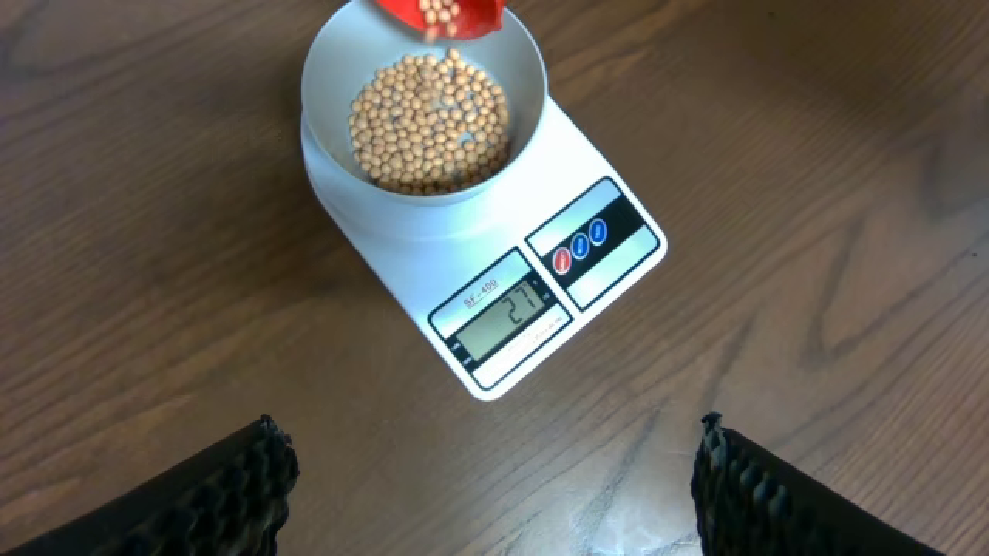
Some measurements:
sideways move to the bowl located at (334, 81) (mm; positive means right): -86
the scale located at (581, 181) distance from lens (mm): 308
the bowl located at (334, 81) depth from viewpoint (mm): 263
the scale located at (581, 181) left-right relation to gripper: right
